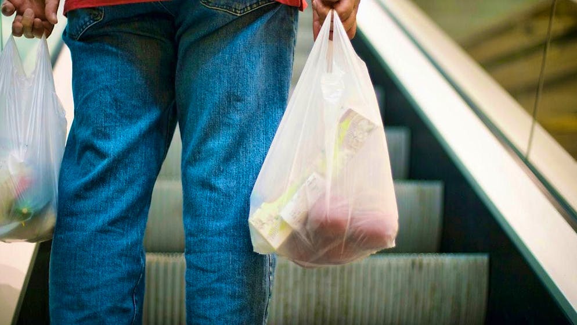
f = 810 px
Along the camera's viewing axis, the plastic bag handle at [330, 43] is 158 cm out.
Along the camera's viewing axis, the denim jeans pocket at [82, 21] is 150 cm out.
